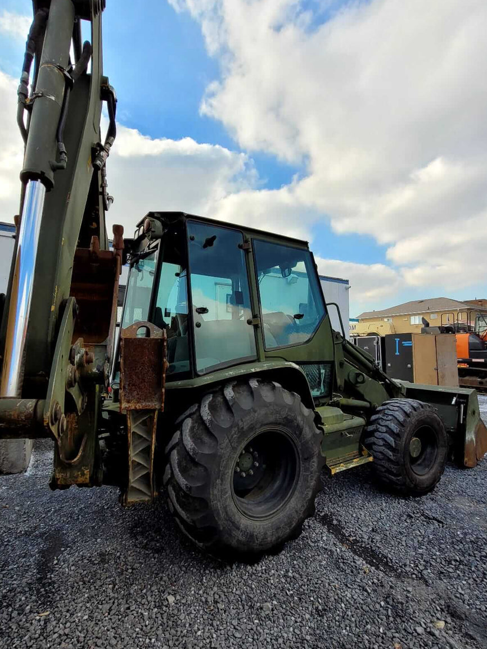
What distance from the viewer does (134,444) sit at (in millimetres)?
2048

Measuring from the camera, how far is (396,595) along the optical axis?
6.82 feet

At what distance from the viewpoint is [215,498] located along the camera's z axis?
6.71ft

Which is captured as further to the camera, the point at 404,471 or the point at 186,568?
the point at 404,471

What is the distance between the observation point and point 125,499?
2.03 meters

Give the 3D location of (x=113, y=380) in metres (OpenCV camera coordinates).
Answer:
(-1.29, 0.56, 3.33)

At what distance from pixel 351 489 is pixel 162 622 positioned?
92.1 inches

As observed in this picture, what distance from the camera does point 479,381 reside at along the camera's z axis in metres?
11.5

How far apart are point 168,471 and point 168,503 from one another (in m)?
0.21

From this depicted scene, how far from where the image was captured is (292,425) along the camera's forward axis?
2461 mm

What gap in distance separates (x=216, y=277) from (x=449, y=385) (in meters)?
8.81

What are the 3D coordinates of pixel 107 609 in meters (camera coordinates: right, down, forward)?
(-0.76, 1.58, 1.85)

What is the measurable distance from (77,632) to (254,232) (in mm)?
2908

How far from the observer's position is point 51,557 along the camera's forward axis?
7.47 ft

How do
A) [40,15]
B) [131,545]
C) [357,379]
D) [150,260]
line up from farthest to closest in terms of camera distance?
[357,379] > [150,260] > [131,545] > [40,15]

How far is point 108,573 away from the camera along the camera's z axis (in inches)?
84.3

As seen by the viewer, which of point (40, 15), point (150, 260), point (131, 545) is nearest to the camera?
point (40, 15)

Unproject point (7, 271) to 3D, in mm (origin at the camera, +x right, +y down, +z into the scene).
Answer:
(-3958, -877, 5544)

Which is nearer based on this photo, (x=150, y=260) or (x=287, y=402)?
(x=287, y=402)

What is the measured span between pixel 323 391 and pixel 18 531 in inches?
114

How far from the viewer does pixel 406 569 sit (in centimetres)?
233

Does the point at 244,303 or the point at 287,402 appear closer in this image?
the point at 287,402

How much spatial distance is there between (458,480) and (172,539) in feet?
10.6
